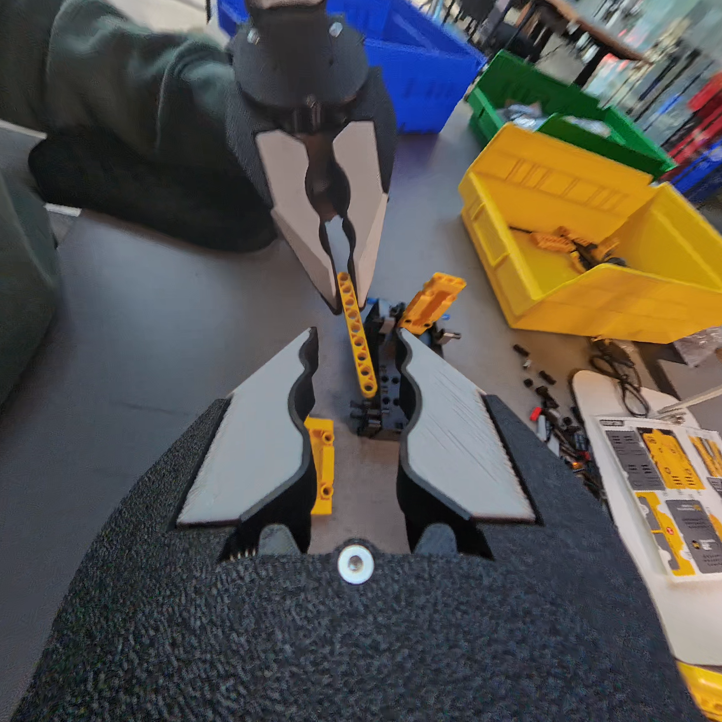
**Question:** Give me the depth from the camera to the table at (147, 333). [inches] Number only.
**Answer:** 8.0

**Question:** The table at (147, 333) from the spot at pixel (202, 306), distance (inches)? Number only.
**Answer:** 1.6

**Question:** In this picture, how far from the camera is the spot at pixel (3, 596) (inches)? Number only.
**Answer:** 5.1

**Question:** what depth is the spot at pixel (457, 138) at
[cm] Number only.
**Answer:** 54.3

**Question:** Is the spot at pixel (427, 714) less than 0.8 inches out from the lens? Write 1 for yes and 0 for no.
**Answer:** 0

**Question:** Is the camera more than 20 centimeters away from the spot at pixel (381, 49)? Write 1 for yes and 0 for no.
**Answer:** 1

